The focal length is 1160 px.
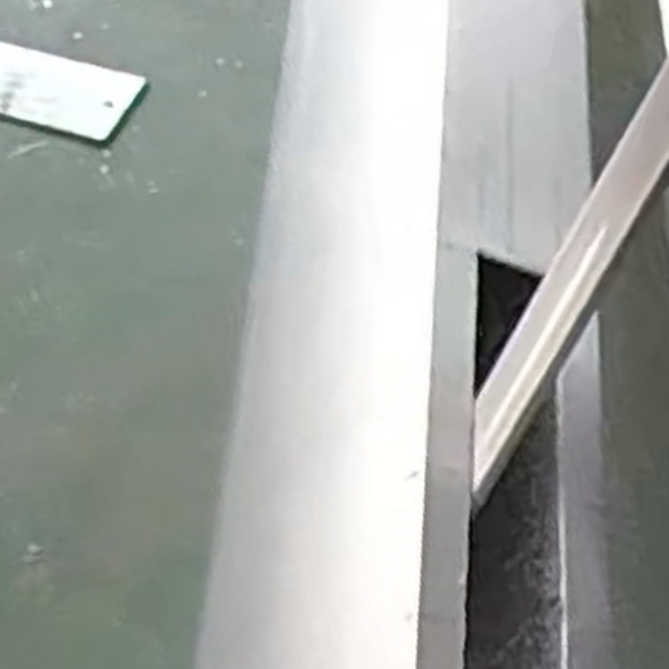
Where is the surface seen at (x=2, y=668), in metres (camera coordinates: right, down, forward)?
(-0.160, 0.162, 0.593)

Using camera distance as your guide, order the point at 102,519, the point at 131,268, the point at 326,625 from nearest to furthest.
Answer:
1. the point at 326,625
2. the point at 102,519
3. the point at 131,268

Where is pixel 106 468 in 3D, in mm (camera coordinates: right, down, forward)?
(-123, 73, 656)

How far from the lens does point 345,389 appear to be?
32.4 centimetres

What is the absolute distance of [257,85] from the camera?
78.8cm

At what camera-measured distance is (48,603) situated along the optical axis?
0.612 metres

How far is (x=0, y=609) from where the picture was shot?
613mm

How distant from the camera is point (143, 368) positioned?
689 millimetres

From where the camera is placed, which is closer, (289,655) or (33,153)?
(289,655)

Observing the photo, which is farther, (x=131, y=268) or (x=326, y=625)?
(x=131, y=268)

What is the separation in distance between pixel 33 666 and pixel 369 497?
36.7 cm

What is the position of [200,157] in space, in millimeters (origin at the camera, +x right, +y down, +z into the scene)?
(-85, -114, 759)

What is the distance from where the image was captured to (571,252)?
9.69 inches

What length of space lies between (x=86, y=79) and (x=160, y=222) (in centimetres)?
12.9

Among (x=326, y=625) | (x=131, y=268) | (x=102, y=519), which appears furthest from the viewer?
(x=131, y=268)

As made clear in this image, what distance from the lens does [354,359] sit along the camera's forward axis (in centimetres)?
32.3

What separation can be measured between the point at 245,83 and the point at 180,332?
19.3 centimetres

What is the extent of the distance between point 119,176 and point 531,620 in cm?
53.2

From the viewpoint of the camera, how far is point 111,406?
675 millimetres

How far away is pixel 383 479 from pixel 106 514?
1.284 feet

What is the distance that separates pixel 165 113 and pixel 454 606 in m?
0.591

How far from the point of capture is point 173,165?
2.482 feet

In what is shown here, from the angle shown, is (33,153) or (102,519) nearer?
(102,519)
